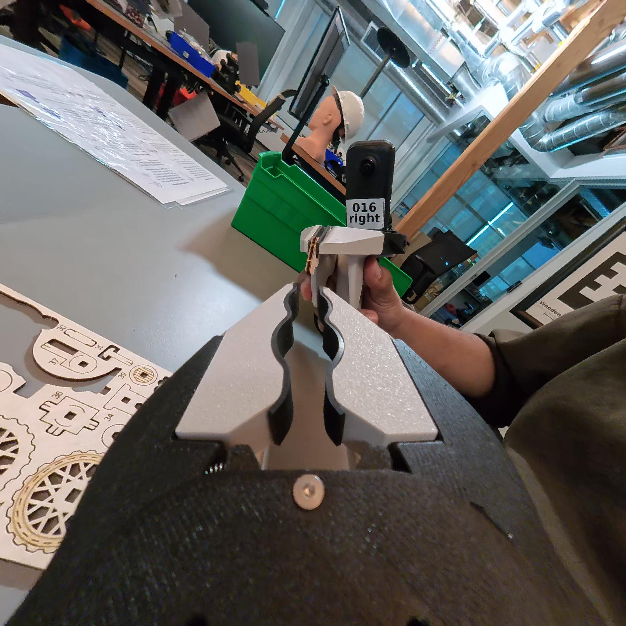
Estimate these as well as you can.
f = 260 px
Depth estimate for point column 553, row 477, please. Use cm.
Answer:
24 centimetres
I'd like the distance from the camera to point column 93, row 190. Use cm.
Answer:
24 centimetres
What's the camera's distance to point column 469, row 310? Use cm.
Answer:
464 centimetres
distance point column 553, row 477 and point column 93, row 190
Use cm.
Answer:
50 centimetres
